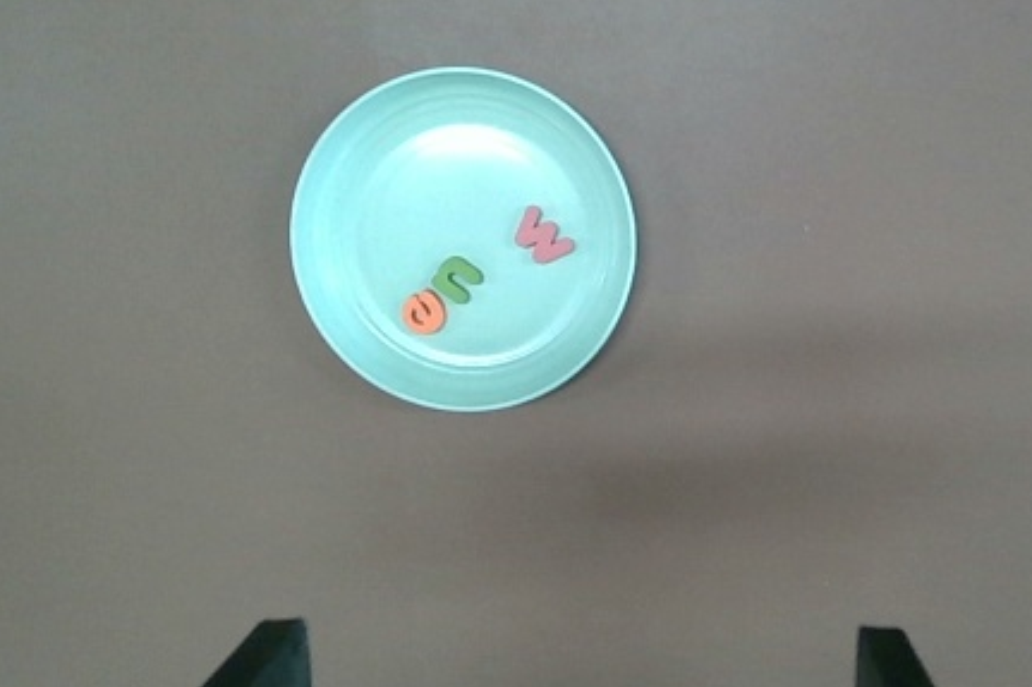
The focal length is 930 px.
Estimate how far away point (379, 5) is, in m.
0.535
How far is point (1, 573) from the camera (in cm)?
59.4
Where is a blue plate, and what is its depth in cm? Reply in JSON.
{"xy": [463, 221], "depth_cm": 55.1}
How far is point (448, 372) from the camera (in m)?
0.558
